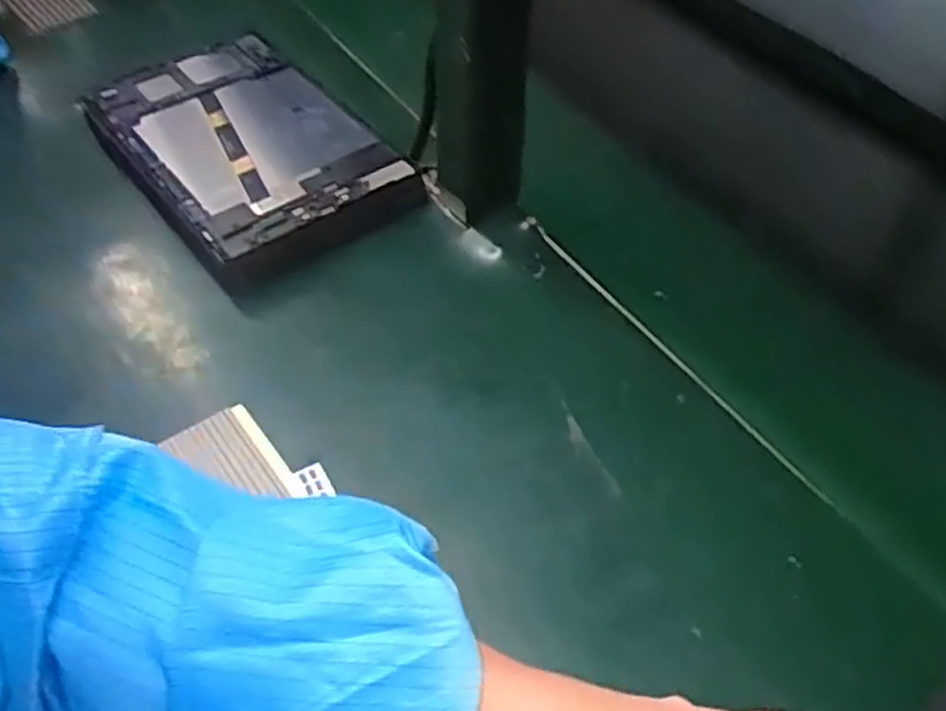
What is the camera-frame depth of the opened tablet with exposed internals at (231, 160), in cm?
63.1
